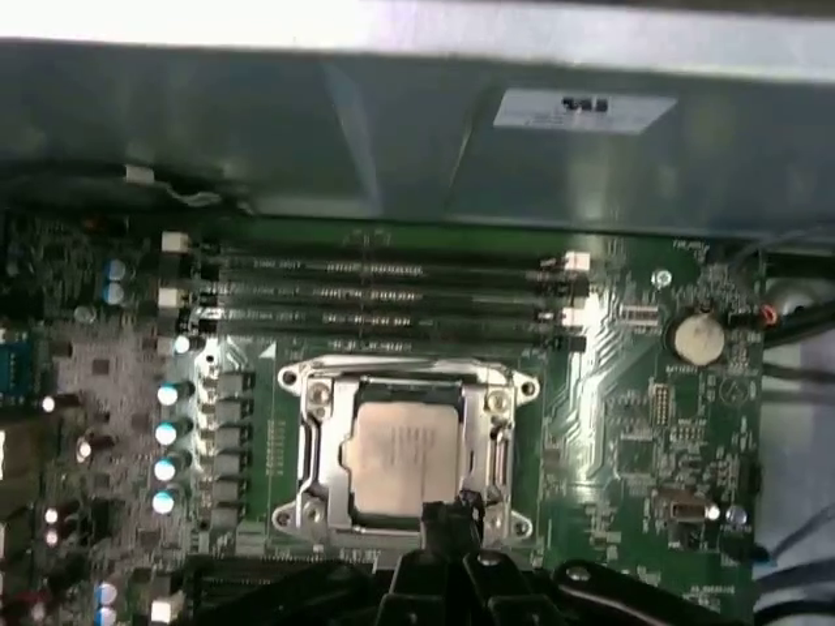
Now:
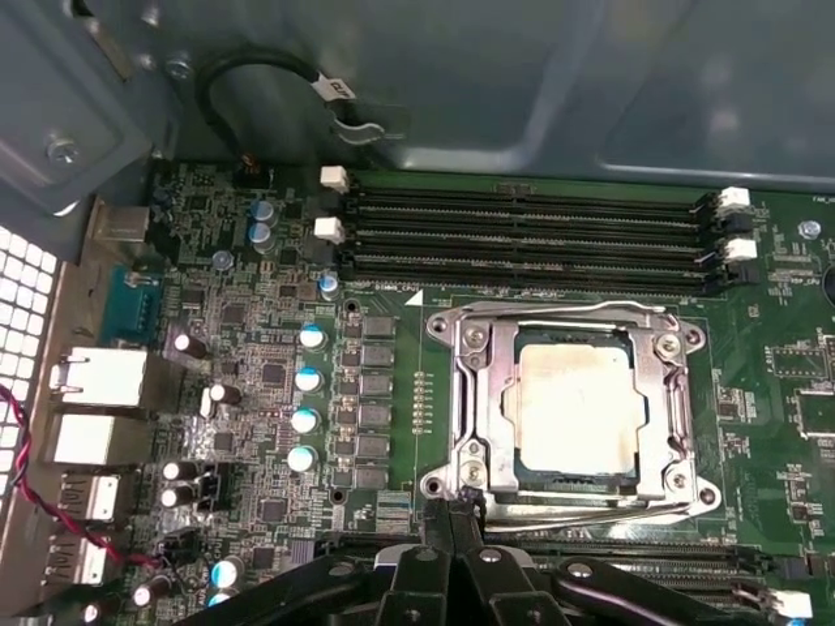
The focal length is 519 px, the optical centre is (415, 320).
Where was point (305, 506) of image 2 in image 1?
[176, 534]
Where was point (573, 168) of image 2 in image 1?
[426, 218]
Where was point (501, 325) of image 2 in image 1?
[343, 382]
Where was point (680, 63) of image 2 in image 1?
[482, 175]
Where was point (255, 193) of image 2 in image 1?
[111, 243]
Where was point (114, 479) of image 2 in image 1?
[2, 526]
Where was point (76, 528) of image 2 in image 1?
out of view
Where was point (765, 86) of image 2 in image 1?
[579, 189]
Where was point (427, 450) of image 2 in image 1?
[279, 489]
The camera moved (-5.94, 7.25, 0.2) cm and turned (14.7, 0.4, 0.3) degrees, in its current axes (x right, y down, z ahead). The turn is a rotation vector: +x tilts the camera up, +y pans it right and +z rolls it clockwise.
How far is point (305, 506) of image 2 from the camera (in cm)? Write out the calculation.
Match in image 1: (176, 534)
Lens distortion: small
Without the rotation = (176, 534) rotated by (-14.7, -0.4, -0.3) degrees = (135, 715)
Shift in y = 715 - 506 = 209 px
Pixels from centre = 715 - 320 = 395 px
Depth = (focal length * move down - pixels from centre * move ahead) / shift = (519 * 7.25 - 395 * 0.2) / 209 = (3762.75 - 79) / 209 = 3683.75 / 209 = 17.6 cm
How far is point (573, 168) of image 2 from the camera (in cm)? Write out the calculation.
Match in image 1: (426, 218)
Lens distortion: small
Without the rotation = (426, 218) rotated by (-14.7, -0.4, -0.3) degrees = (422, 352)
Shift in y = 352 - 168 = 184 px
Pixels from centre = 352 - 320 = 32 px
Depth = (focal length * move down - pixels from centre * move ahead) / shift = (519 * 7.25 - 32 * 0.2) / 184 = (3762.75 - 6.4) / 184 = 3756.35 / 184 = 20.4 cm
